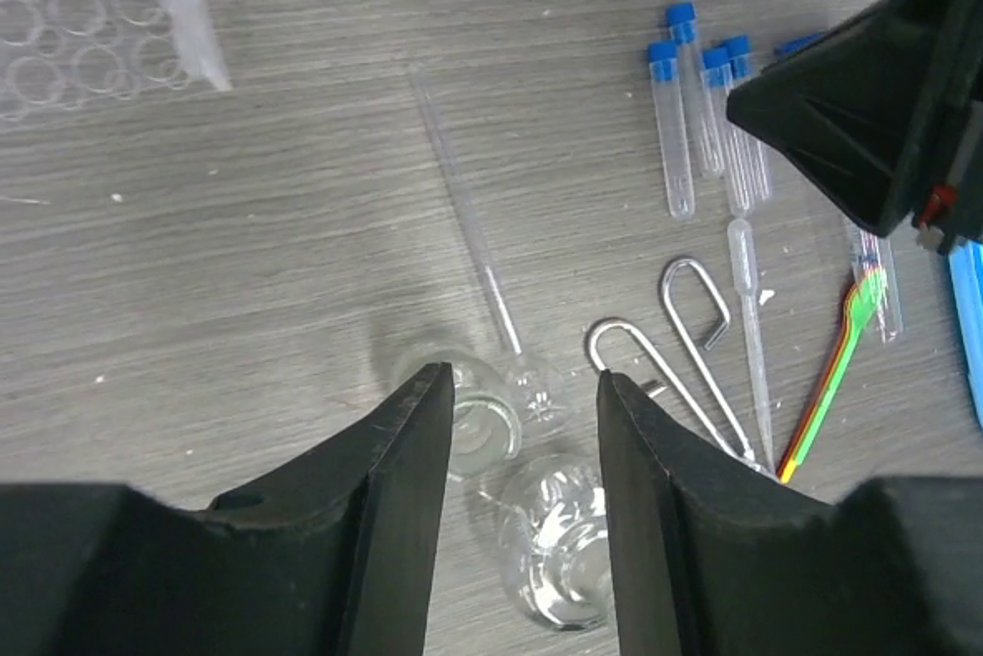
Question: How far to the side of the end effector does the blue-capped test tube at pixel <661, 52> lie?
Answer: Right: 0.062m

Question: How far are the tips of the gripper jaws from the plastic pipette at pixel <739, 234>?
Answer: ~0.227m

Question: Determine if the end effector, advanced 0.087m along its pointing direction, would still be short of the blue-capped test tube at pixel <661, 52>. Yes or no?
Answer: Yes

